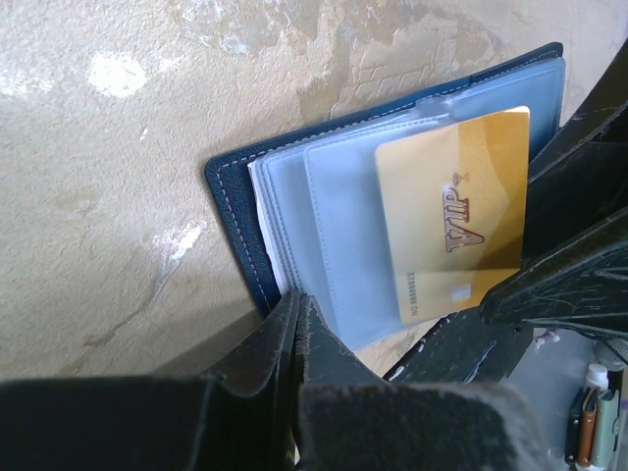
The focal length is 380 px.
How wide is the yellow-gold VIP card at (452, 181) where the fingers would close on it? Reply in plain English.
That'd be about 5.3 cm.
